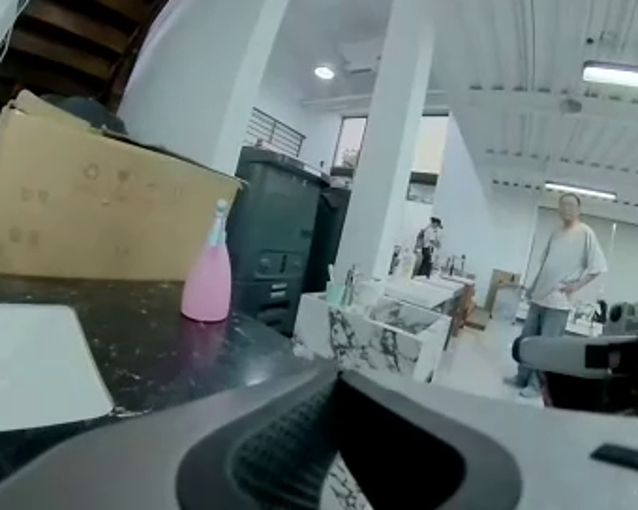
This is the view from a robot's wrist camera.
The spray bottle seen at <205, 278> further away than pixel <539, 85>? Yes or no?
No.
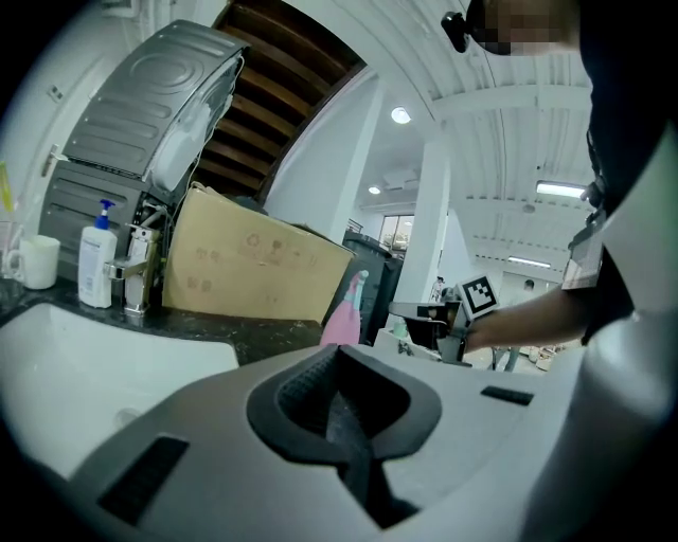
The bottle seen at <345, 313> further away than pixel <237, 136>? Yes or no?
No.
